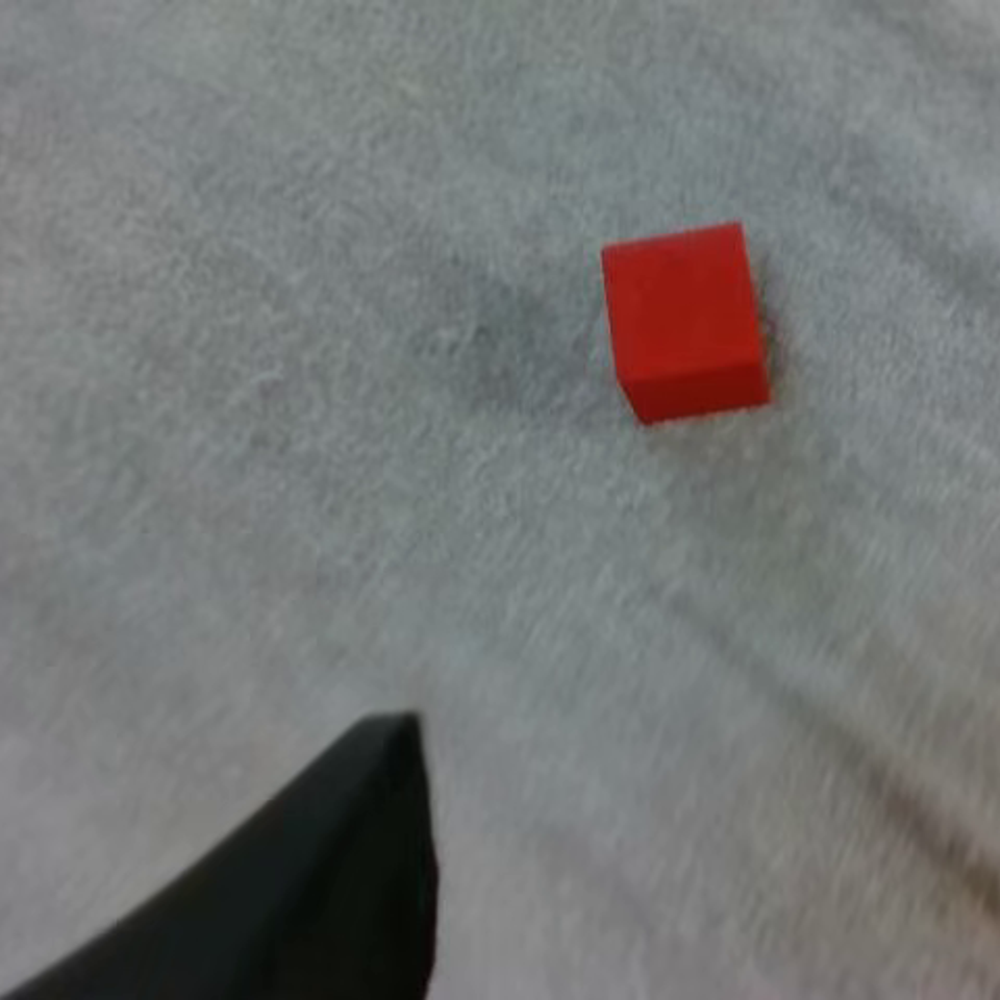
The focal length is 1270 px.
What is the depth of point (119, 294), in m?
0.411
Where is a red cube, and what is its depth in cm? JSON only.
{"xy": [688, 359], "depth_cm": 34.0}
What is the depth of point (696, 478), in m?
0.370
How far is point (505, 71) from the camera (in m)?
0.412
